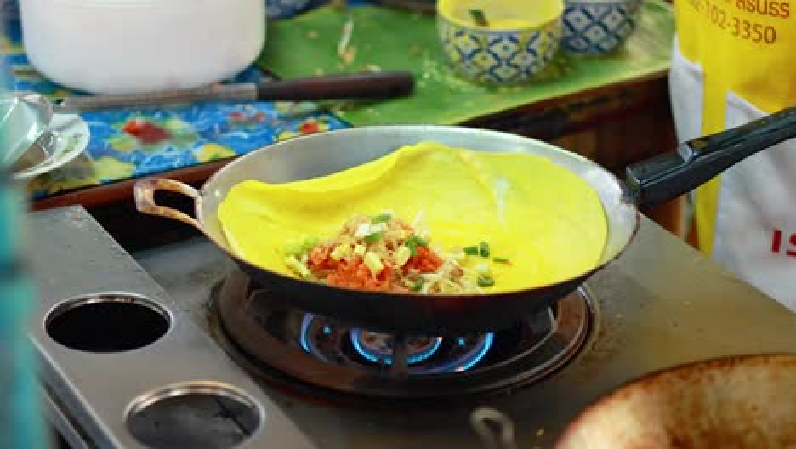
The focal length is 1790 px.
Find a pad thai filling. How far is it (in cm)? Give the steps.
Location: (390, 259)
Endpoints: (284, 249), (507, 262)
Apparent size = √((507 − 284)² + (262 − 249)²) = 223 px
Actual size ≈ 17.0 cm
Depth = focal length × actual size ÷ apparent size = 1790 × 17.0 ÷ 223 = 136.5 cm
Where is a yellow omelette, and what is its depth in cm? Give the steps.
Location: (439, 203)
Endpoints: (221, 203), (602, 216)
Apparent size = √((602 − 221)² + (216 − 203)²) = 381 px
Actual size ≈ 30.6 cm
Depth = focal length × actual size ÷ apparent size = 1790 × 30.6 ÷ 381 = 143.8 cm
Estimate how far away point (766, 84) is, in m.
1.611
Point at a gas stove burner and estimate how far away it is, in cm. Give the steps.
Location: (393, 356)
Endpoints: (223, 339), (574, 356)
Apparent size = √((574 − 223)² + (356 − 339)²) = 351 px
Actual size ≈ 26.5 cm
Depth = focal length × actual size ÷ apparent size = 1790 × 26.5 ÷ 351 = 135.1 cm
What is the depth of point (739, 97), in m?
1.643
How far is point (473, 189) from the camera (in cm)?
145.8
